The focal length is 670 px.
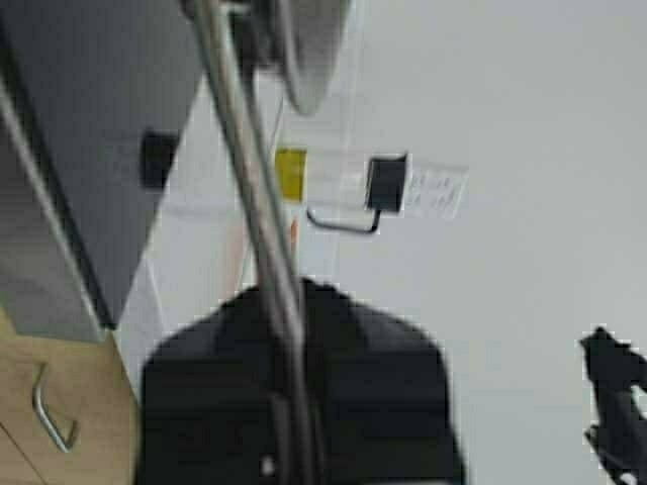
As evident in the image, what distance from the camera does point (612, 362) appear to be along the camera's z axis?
362 mm

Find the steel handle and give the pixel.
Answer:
(254,222)

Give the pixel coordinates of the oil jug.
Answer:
(349, 187)
